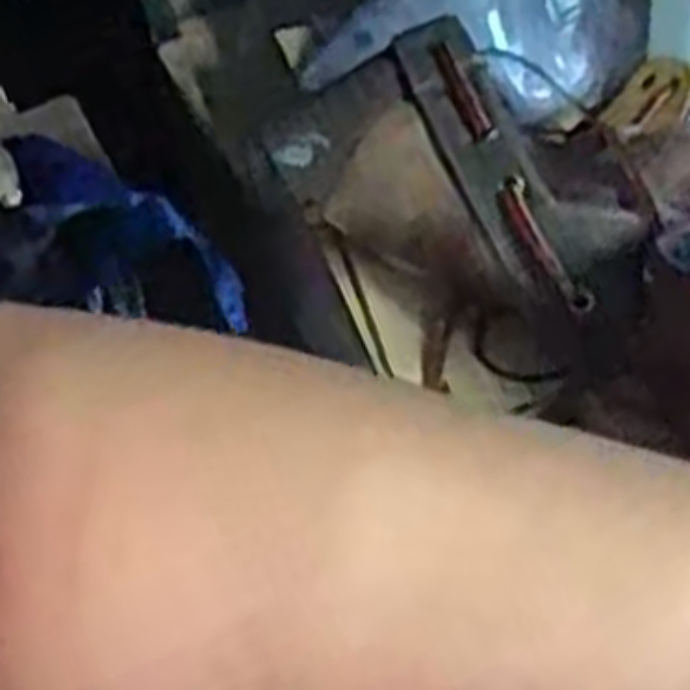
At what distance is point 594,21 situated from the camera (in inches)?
24.39

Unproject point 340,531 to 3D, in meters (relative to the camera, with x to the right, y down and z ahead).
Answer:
(-0.001, 0.034, 0.271)

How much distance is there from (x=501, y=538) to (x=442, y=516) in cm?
1.2

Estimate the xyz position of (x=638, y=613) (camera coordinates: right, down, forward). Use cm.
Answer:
(5.3, 4.9, 26.3)

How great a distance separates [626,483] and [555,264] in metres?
0.226

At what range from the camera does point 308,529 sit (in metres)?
0.273

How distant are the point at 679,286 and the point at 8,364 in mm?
231

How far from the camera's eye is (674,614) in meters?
0.262

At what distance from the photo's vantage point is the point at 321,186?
21.06 inches

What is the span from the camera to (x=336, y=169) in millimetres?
531

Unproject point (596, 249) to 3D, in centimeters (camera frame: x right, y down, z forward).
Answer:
(8.4, -3.2, 48.2)

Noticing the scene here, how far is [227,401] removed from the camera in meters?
0.289

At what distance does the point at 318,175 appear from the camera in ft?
1.752

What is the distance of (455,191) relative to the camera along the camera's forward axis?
19.99 inches

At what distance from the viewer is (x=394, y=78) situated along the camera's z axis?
52.9 cm
